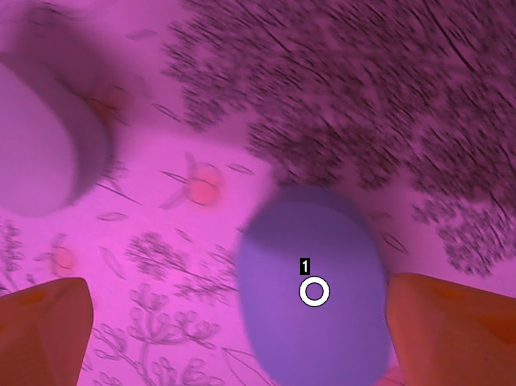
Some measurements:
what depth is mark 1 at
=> 4.2 in
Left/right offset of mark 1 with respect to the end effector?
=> right 0.8 in
